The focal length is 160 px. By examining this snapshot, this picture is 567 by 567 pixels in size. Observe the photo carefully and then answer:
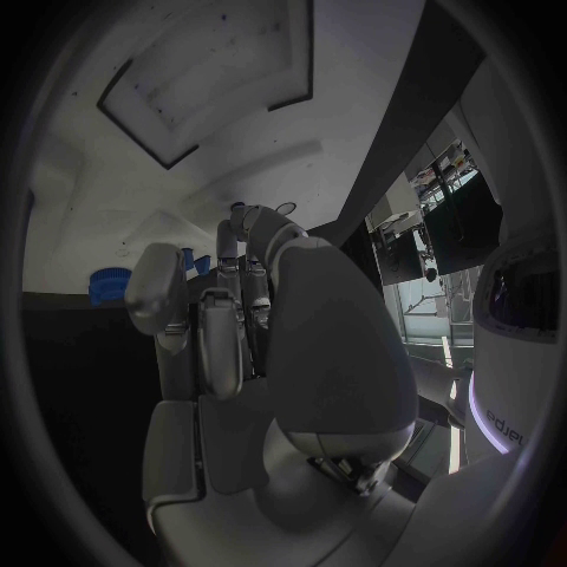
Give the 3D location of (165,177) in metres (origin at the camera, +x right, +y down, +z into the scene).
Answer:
(-0.068, -0.051, 0.073)

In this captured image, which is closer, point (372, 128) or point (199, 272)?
point (372, 128)

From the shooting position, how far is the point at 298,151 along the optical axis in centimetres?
9.2

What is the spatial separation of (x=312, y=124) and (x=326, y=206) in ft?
0.40

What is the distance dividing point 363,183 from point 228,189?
0.16 meters

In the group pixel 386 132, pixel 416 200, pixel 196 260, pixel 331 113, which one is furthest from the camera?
pixel 416 200

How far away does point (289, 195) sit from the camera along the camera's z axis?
0.445ft

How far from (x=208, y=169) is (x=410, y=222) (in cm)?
286.3

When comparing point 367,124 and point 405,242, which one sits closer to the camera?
point 367,124

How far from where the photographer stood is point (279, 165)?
96mm

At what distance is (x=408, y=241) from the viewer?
123.5 cm

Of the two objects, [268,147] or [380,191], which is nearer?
[268,147]

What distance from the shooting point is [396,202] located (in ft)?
3.84

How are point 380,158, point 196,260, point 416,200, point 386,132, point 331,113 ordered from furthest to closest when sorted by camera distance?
point 416,200 → point 196,260 → point 380,158 → point 386,132 → point 331,113

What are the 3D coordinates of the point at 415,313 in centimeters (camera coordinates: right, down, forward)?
(314.4, 57.2, 287.3)

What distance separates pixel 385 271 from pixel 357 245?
551mm

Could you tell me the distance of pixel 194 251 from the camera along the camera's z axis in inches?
6.53

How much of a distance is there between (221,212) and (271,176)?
0.05m

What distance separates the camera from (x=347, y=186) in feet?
0.52

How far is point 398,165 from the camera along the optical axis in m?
0.14

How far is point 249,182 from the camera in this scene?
102mm

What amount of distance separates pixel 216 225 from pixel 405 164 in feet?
0.75

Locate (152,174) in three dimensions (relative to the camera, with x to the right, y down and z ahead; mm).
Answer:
(-73, -50, 66)
